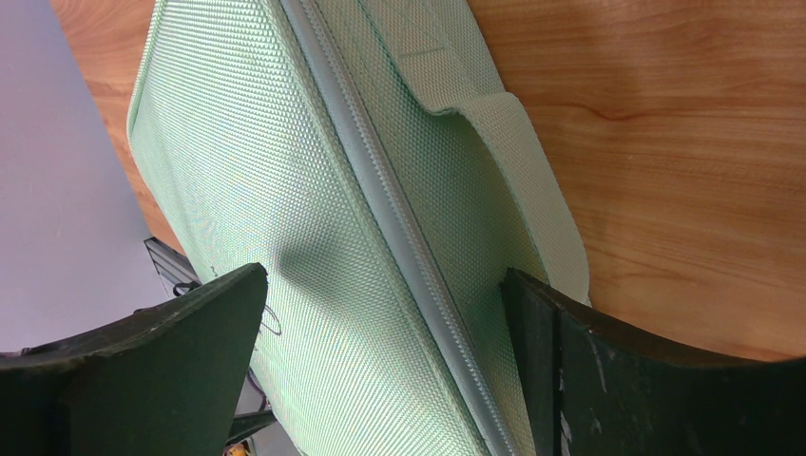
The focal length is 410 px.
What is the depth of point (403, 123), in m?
0.124
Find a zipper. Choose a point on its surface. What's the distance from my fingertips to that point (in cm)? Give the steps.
Where the fingertips would meet: at (382, 275), depth ≈ 14.9 cm
Zipper: at (368, 159), depth ≈ 11.7 cm
Ahead = object depth − fingertip depth = 11.7 − 14.9 = -3.2 cm
Right of the fingertips ≈ -0.3 cm
Down from the fingertips ≈ -3.7 cm
Straight-line distance = √(ahead² + right² + down²) = √((-3.2)² + (-0.3)² + (-3.7)²) = 4.9 cm
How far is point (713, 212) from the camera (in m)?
0.142
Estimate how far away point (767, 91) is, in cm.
12.1
